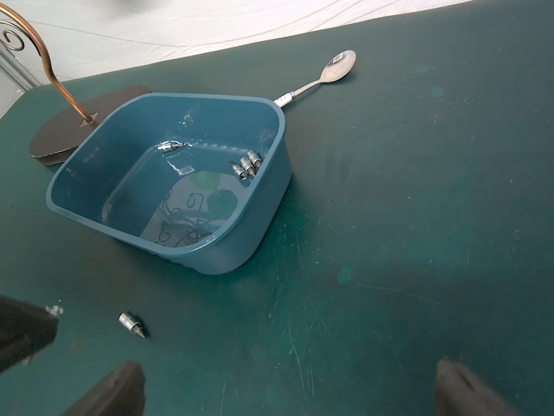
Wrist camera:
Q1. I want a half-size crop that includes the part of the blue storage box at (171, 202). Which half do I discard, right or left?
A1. Right.

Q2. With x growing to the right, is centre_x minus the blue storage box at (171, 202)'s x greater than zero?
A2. Yes.

